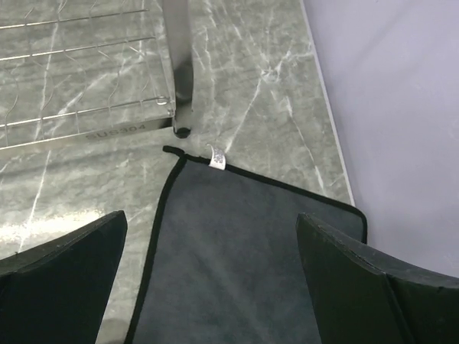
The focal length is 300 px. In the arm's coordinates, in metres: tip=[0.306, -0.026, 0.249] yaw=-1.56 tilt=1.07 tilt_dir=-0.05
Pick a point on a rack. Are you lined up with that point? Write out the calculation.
Rack: at (69, 72)
Spot straight below the gripper: (197, 232)
Gap right in the picture ≈ -0.177 m
Gap up in the picture ≈ 0.210 m
Picture right, in the arm's axes = (cos(yaw), sin(yaw)) = (cos(-1.56), sin(-1.56)) = (0.011, -1.000)
Picture up, in the arm's axes = (-sin(yaw), cos(yaw)) = (1.000, 0.011)
Move = gap right × picture right + gap up × picture up = -0.177 × (0.011, -1.000) + 0.210 × (1.000, 0.011) = (0.208, 0.179) m
Target = tip + move = (0.306, -0.026) + (0.208, 0.179) = (0.514, 0.153) m
Distance to move = √(0.208² + 0.179²) = 0.274 m
Lined up (within 0.02 m)? 0.274 ≥ 0.02, so no
